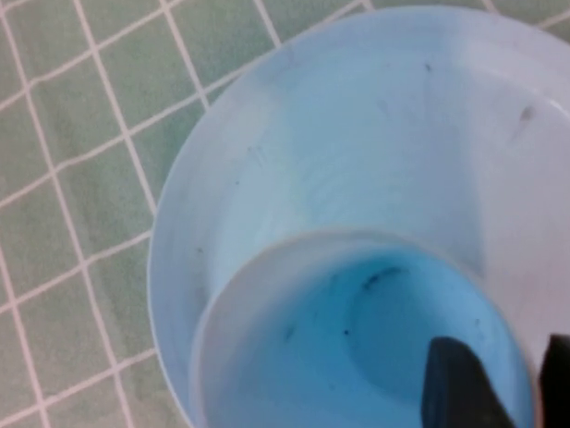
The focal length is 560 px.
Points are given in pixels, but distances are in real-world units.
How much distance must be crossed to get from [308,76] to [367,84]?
2.6 cm

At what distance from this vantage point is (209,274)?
246 mm

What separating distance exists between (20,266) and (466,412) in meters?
0.26

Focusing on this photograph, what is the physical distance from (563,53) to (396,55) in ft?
0.20

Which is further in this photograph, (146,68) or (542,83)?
(146,68)

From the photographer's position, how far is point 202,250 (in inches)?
9.75

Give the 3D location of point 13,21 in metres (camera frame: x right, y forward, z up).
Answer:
(-0.153, 0.316, 0.109)

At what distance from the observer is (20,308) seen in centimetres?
27.6

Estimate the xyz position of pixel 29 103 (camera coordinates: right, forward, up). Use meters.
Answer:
(-0.138, 0.302, 0.059)

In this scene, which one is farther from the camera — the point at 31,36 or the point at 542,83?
the point at 31,36

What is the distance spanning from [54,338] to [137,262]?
0.06m

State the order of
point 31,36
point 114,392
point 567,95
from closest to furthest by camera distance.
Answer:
1. point 567,95
2. point 114,392
3. point 31,36

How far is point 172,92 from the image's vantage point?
0.908ft

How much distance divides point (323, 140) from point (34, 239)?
6.14 inches

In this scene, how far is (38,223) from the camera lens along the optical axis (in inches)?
11.22

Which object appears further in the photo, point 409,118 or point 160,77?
point 160,77

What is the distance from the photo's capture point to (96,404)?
255mm

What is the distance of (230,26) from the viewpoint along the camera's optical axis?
0.28 metres

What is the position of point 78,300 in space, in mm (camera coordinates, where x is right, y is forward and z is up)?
(-100, 268, -42)

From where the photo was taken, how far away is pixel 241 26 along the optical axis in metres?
0.28

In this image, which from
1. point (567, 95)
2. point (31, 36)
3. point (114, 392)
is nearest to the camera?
point (567, 95)

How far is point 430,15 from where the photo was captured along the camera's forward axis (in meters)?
0.23

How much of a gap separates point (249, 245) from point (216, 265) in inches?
0.68
